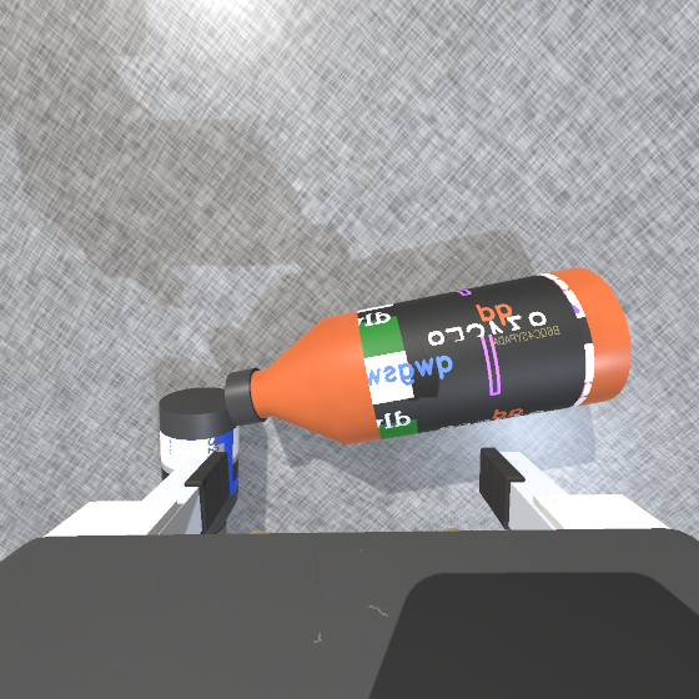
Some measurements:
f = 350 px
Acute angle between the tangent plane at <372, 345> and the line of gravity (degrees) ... 52
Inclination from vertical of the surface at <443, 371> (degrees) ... 81
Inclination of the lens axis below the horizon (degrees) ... 77
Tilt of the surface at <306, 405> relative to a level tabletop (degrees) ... 30
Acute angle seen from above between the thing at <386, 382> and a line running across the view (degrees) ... 12
